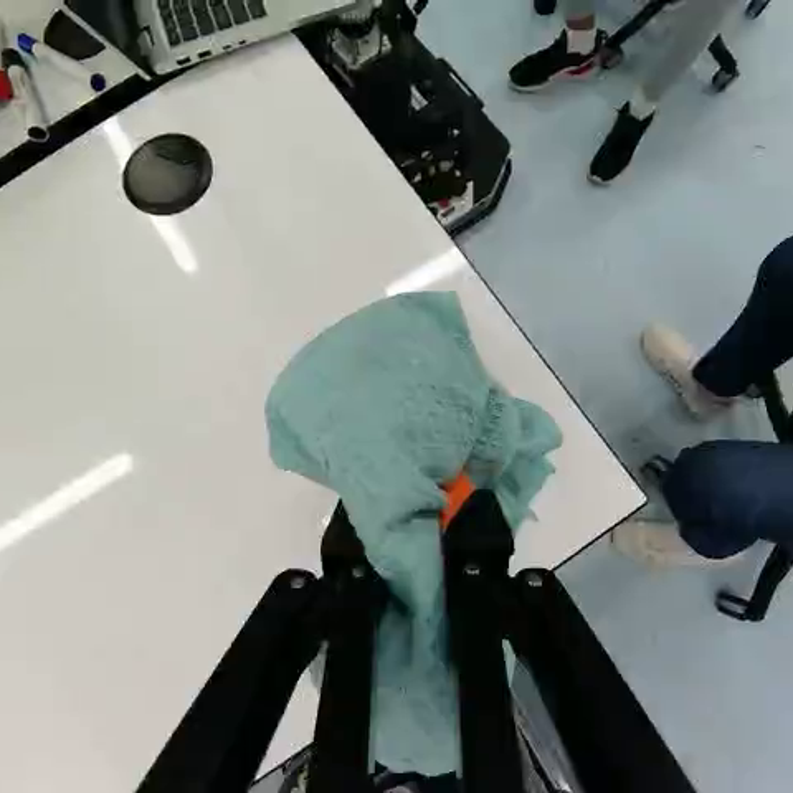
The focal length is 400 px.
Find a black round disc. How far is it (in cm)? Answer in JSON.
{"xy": [167, 175], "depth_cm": 38.3}
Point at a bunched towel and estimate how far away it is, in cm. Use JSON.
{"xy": [394, 397], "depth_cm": 12.2}
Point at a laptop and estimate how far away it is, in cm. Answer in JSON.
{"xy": [207, 22], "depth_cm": 38.7}
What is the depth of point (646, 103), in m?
1.12
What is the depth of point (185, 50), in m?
0.38
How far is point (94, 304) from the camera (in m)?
0.37
